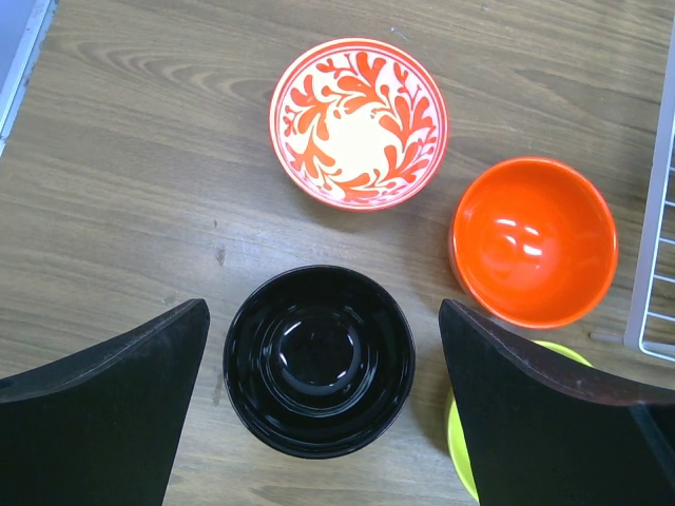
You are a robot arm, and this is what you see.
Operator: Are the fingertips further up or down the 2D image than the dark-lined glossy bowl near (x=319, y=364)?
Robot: up
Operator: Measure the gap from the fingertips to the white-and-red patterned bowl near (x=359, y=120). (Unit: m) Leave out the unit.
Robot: 0.196
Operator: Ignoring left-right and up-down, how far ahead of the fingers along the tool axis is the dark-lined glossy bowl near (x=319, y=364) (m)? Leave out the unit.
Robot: 0.044
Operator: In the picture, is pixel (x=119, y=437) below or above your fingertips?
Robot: below
